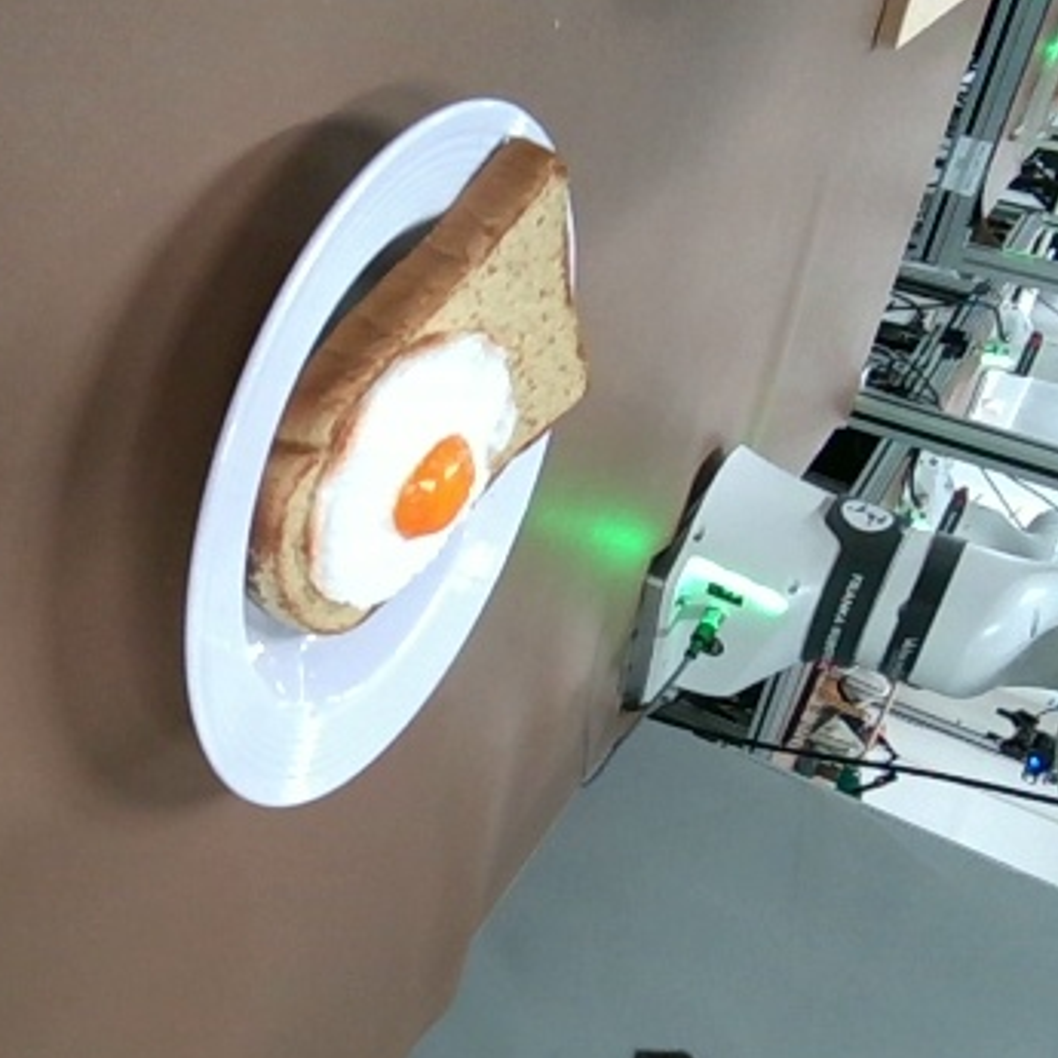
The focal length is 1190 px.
Q: In the real world, how long is the fried egg @ 430,430?
A: 0.090 metres.
